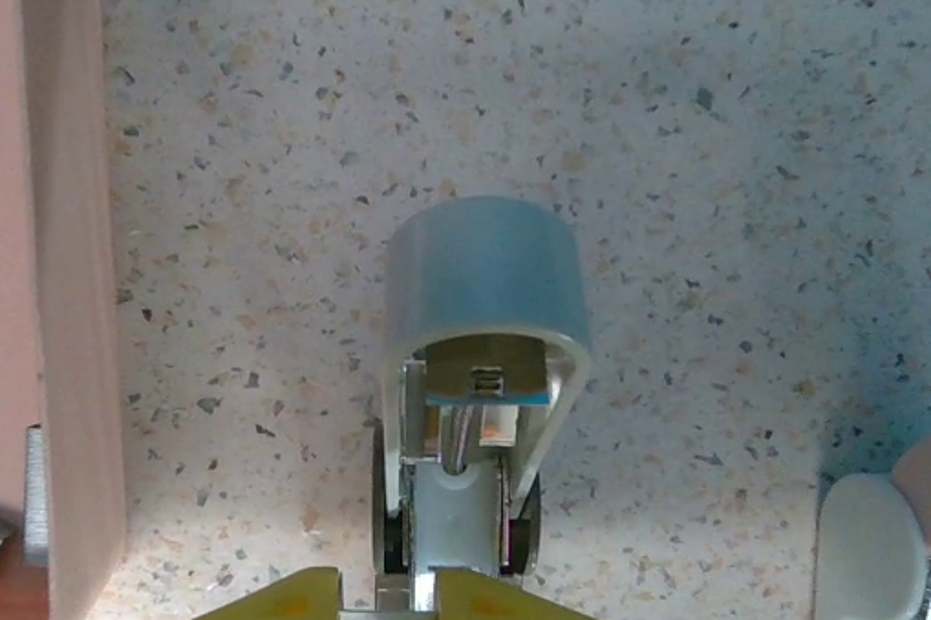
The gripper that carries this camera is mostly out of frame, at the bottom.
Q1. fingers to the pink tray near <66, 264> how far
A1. 3 in

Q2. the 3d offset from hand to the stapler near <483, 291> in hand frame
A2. 0 in right, 2 in up and 0 in back

